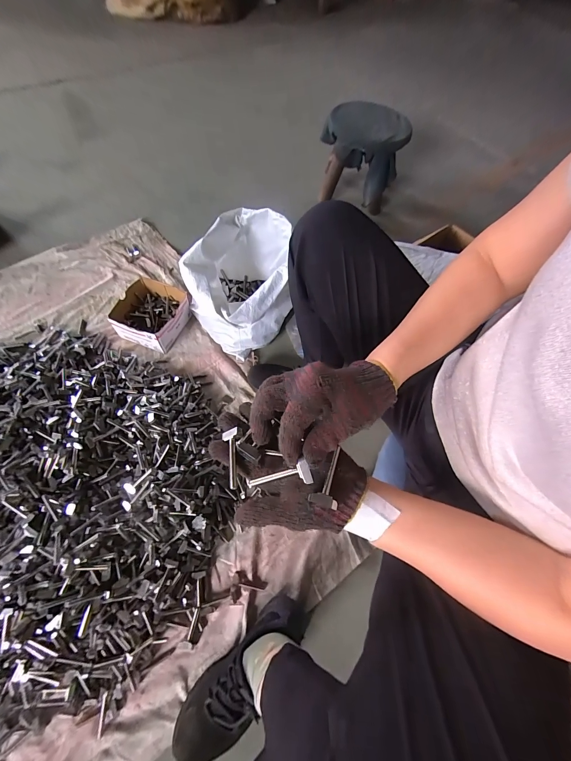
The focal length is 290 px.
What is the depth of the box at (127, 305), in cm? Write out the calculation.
Opposite edges: (117, 301), (185, 327)
Actual size: about 18.2 cm
Apparent size = sqrt((185 - 117)^2 + (327 - 301)^2) = 73 px
Depth = focal length * actual size / apparent size = 290 * 18.2 / 73 = 72.3 cm
